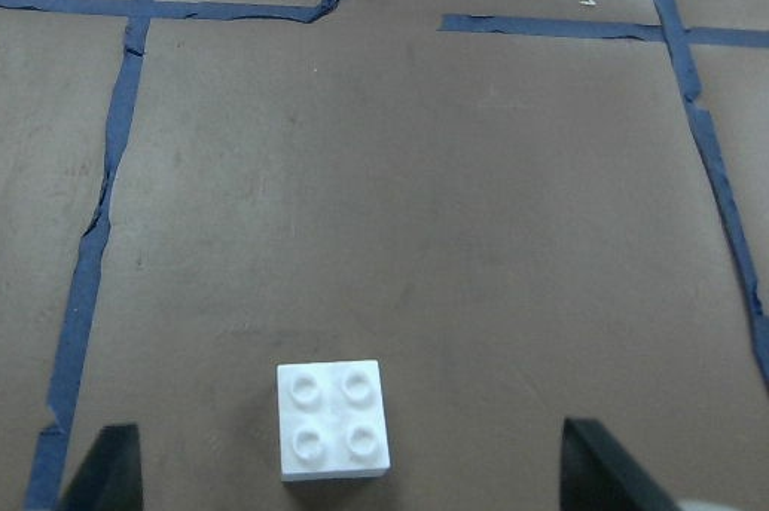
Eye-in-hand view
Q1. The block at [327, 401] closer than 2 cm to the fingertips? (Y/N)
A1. N.

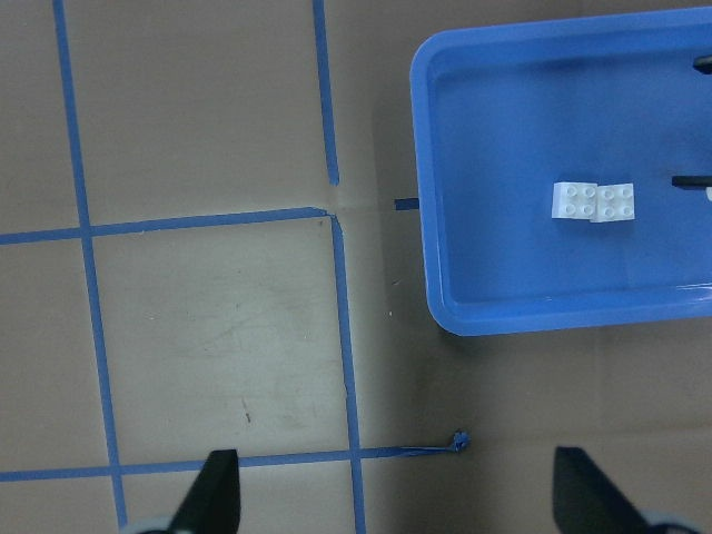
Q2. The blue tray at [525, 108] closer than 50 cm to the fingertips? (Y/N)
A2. Y.

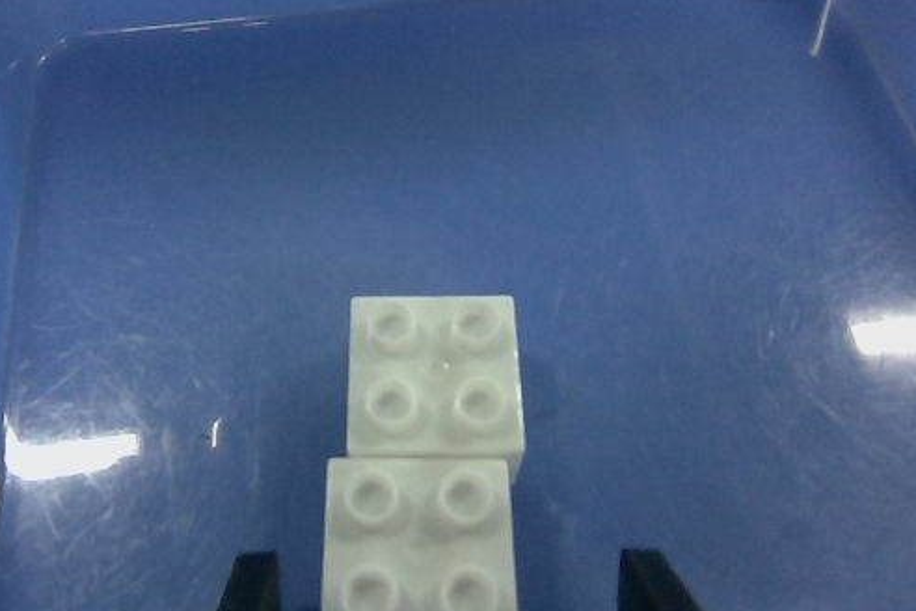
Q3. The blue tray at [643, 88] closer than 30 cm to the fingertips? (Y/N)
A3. Y.

